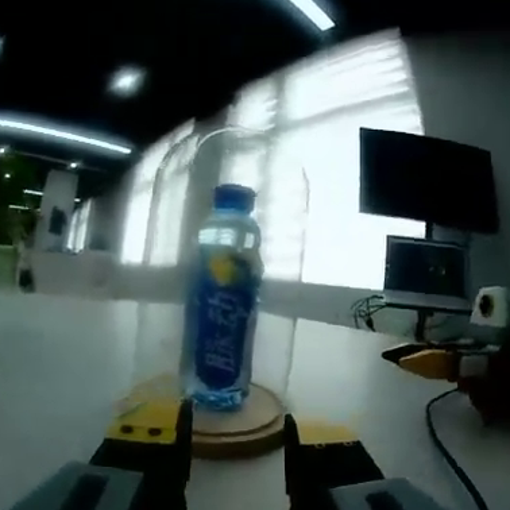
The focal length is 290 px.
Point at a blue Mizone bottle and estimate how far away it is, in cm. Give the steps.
Pixel: (227, 298)
Endpoints: (192, 293), (256, 300)
Span in pixels = sqrt((256 - 192)^2 + (300 - 293)^2) = 64 px
True span: about 5.7 cm
Depth = focal length * true span / span in pixels = 290 * 5.7 / 64 = 25.8 cm
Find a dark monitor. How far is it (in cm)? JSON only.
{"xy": [428, 182], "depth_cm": 92.8}
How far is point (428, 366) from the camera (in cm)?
20.3
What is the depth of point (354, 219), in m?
1.556
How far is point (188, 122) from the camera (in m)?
3.081
